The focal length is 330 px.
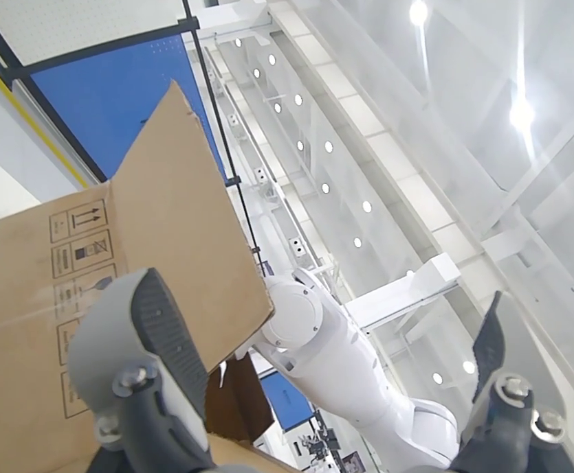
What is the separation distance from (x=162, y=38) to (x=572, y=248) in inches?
279.00

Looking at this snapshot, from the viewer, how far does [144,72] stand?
239.6 centimetres

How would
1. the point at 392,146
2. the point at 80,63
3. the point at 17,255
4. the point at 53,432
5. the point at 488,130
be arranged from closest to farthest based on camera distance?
the point at 53,432, the point at 17,255, the point at 80,63, the point at 488,130, the point at 392,146

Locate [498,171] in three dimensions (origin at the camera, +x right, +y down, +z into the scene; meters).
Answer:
(4.220, -1.331, 6.266)

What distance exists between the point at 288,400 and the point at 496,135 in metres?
6.902

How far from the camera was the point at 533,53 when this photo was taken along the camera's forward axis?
5.134m

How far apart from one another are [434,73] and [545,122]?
2.482 metres

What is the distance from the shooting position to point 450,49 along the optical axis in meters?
6.355

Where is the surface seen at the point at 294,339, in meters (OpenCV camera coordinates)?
(0.008, 0.115, 0.358)

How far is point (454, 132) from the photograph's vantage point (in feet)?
22.340

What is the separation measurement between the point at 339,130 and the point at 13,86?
23.303 feet

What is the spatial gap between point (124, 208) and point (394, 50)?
28.250ft

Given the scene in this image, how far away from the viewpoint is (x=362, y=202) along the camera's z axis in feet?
27.669

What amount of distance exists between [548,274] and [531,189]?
5.848 ft

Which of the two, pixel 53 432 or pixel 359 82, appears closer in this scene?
pixel 53 432

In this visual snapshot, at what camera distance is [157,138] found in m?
0.303

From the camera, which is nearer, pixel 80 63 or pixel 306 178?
pixel 80 63

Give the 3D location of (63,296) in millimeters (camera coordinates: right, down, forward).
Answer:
(-171, 46, 264)

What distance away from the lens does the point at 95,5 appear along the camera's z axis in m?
2.019

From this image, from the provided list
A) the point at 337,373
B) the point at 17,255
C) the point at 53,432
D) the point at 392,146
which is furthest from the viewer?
the point at 392,146

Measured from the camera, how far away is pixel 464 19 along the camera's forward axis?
19.459ft

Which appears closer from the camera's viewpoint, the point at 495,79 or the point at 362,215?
the point at 495,79

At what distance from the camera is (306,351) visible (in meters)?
0.366
